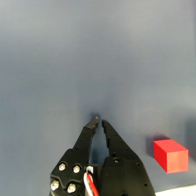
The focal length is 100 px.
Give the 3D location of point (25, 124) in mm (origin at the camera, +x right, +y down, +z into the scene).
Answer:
(-113, 41, 155)

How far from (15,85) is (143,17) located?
21.8cm

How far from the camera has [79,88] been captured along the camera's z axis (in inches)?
6.06

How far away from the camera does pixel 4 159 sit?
15.6cm

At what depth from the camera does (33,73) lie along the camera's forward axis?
151 millimetres

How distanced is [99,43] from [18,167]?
231 mm

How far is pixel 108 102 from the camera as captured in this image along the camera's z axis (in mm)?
156

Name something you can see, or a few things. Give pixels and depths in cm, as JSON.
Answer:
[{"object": "cube", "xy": [170, 155], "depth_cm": 13.2}]

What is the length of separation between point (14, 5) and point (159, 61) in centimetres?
23.5

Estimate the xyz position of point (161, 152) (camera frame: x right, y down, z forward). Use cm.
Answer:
(8.8, 7.5, 14.3)

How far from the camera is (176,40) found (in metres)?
0.154

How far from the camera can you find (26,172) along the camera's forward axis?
0.521 ft

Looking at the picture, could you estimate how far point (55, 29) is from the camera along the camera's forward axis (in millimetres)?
149

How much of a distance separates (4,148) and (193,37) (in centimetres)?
33.9

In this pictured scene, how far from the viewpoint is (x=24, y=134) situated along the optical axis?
0.509 ft
